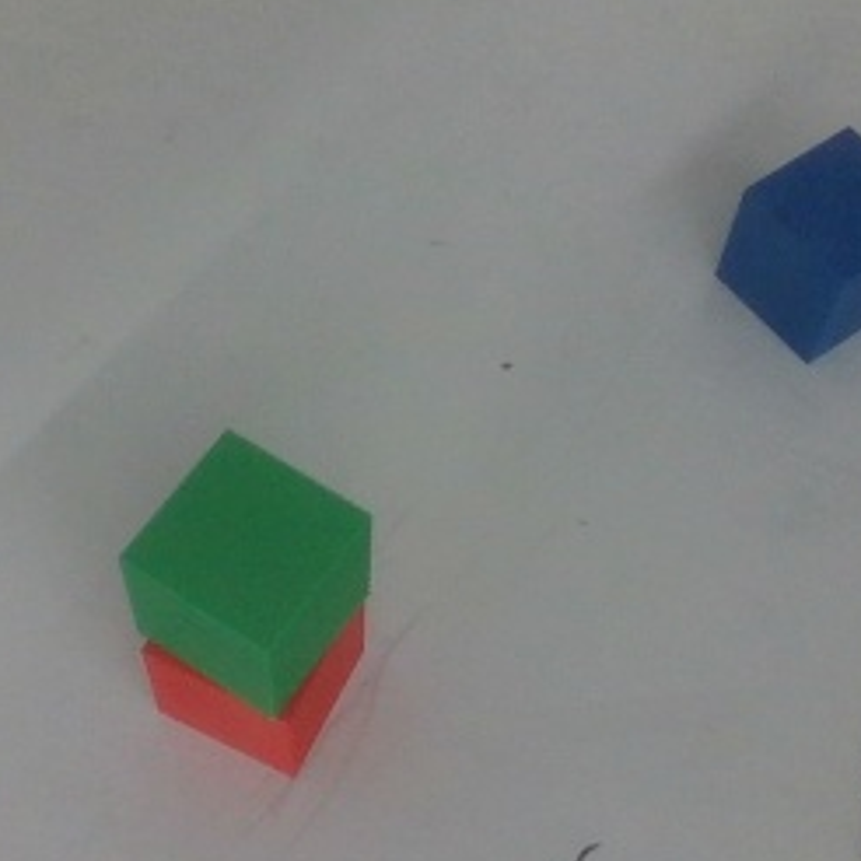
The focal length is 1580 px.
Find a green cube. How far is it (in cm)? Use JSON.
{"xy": [250, 554], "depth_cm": 41.9}
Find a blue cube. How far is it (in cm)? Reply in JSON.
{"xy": [831, 236], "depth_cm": 55.4}
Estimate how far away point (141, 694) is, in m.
0.526
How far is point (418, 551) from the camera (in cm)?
54.9
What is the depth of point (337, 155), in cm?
64.5
